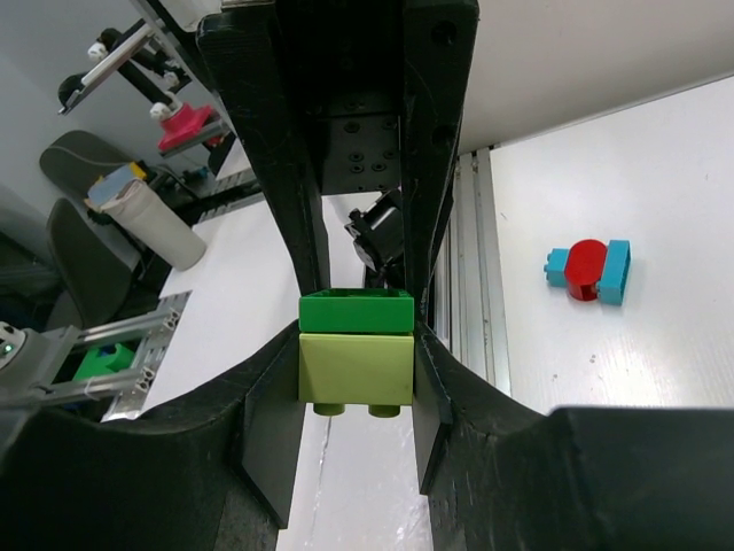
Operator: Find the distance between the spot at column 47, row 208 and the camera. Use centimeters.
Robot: 245.7 centimetres
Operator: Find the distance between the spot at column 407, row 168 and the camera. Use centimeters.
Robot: 15.6 centimetres
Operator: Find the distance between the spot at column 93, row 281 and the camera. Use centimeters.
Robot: 173.5 centimetres
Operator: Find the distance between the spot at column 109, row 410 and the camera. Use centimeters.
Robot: 74.1 centimetres
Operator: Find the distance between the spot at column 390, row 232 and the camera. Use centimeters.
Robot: 51.0 centimetres
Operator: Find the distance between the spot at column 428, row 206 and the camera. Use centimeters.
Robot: 16.0 centimetres
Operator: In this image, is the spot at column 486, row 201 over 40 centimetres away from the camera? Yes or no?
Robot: yes
